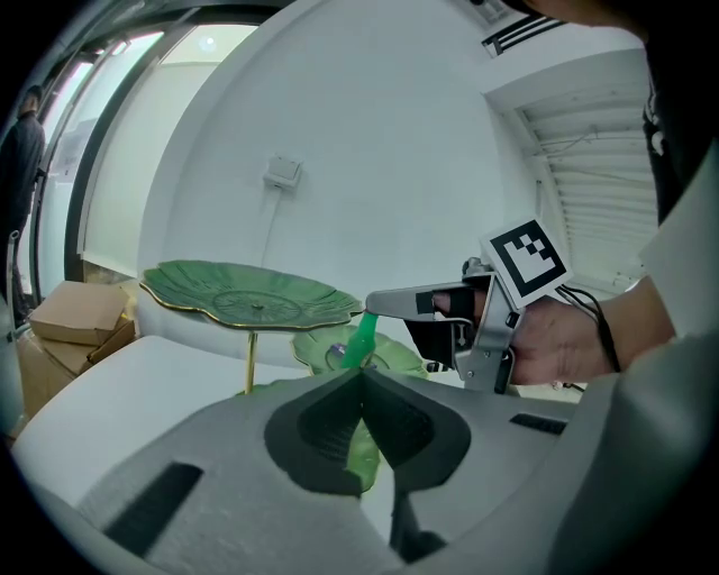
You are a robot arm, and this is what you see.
Looking at the point at (311, 349) and the point at (283, 364), the one further back is the point at (283, 364).
Depth-wise, of the point at (317, 228) and the point at (492, 344), the nearer is the point at (492, 344).
Ranking the point at (398, 332) and the point at (336, 339) by depth, the farther comes out as the point at (398, 332).
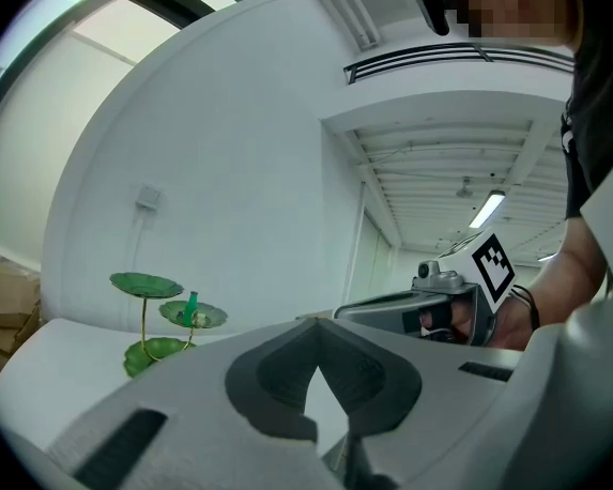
Looking at the point at (251, 133) and the point at (384, 197), the one further back is the point at (384, 197).
Depth-wise, of the point at (304, 311) and the point at (340, 153), the nearer is the point at (304, 311).
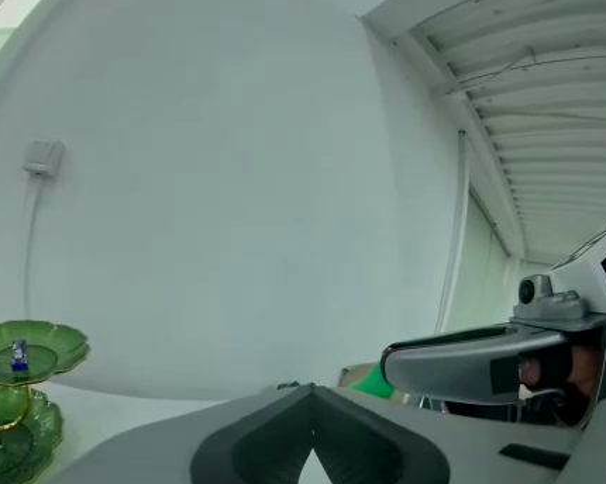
Looking at the point at (345, 438) and the point at (399, 366), the one further back is the point at (399, 366).
Depth-wise, of the point at (395, 419) and the point at (164, 225), the nearer is the point at (395, 419).
